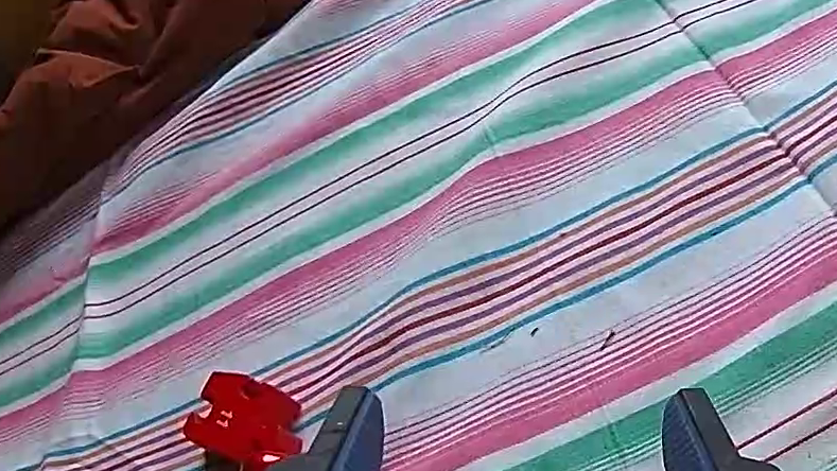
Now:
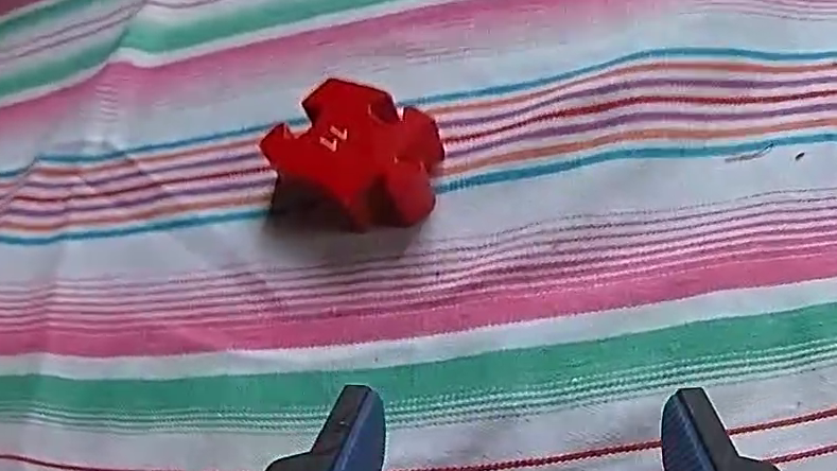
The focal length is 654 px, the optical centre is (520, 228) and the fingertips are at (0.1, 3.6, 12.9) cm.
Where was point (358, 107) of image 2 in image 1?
[234, 392]
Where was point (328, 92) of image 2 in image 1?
[214, 385]
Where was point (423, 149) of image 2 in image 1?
[279, 414]
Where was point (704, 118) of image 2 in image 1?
[460, 324]
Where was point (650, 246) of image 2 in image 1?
[433, 436]
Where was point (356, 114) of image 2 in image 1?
[234, 397]
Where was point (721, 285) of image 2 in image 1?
[483, 453]
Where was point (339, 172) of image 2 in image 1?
[233, 441]
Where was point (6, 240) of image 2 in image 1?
out of view
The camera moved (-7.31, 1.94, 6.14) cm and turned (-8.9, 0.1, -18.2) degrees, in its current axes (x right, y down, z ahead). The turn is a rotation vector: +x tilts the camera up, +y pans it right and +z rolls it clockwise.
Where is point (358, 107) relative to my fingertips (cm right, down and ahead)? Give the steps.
Match in image 1: (234, 392)
Lens distortion: too large to triangulate
Depth by eye ~ 16.2 cm
Right of the camera ~ -4.2 cm
Down from the camera ~ -3.1 cm
From the fingertips = (right, down, depth) - fingertips = (-4.2, -3.1, 16.2) - (0.1, 3.6, 12.9) = (-4.3, -6.7, 3.3) cm
Between the fingers? no
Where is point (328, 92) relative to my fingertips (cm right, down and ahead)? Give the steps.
Match in image 1: (214, 385)
Lens distortion: too large to triangulate
Depth by eye ~ 16.6 cm
Right of the camera ~ -5.1 cm
Down from the camera ~ -3.6 cm
From the fingertips = (right, down, depth) - fingertips = (-5.1, -3.6, 16.6) - (0.1, 3.6, 12.9) = (-5.2, -7.2, 3.7) cm
Between the fingers? no
